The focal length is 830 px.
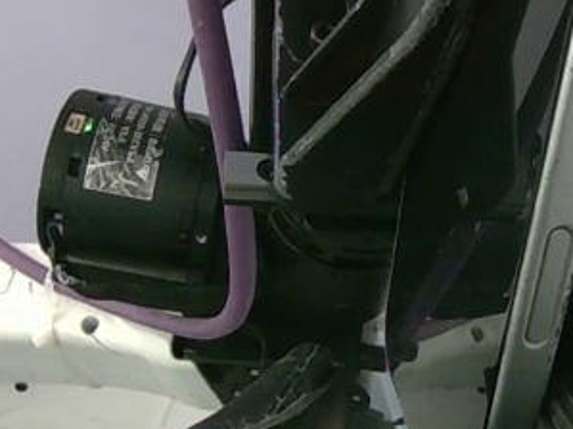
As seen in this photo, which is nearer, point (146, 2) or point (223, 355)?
point (223, 355)

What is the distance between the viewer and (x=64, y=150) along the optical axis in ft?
0.90

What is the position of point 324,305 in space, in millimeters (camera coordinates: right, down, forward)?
(14, 31, 284)

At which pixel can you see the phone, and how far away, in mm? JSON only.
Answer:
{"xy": [558, 240], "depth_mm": 100}

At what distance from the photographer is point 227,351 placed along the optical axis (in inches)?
12.31

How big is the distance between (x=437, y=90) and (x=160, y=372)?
22.9 cm

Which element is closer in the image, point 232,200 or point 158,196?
point 232,200

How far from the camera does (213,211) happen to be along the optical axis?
270mm

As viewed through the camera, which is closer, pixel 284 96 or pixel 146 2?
pixel 284 96

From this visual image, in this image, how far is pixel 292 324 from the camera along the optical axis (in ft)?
0.98

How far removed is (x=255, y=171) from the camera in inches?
7.47

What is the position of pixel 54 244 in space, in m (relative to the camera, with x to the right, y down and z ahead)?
(-0.071, 0.010, 0.280)

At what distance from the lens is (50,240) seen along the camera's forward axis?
28.0 centimetres

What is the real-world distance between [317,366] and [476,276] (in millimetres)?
29

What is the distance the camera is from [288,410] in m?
0.11

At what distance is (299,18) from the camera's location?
0.20m

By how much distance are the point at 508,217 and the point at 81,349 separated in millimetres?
267

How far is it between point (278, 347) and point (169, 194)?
0.241 ft
